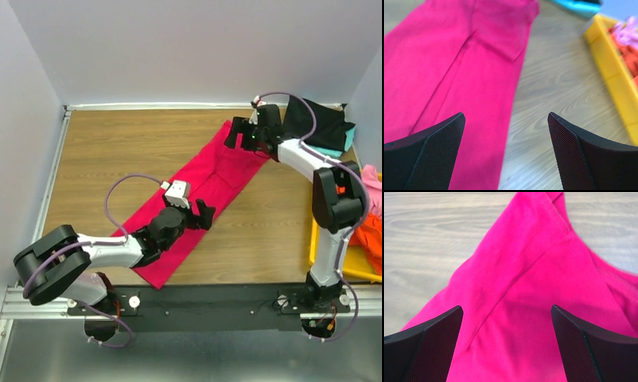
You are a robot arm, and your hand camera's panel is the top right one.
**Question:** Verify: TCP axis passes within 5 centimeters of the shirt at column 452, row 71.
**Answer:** No.

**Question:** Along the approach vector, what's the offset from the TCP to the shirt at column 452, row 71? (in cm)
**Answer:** 10.9 centimeters.

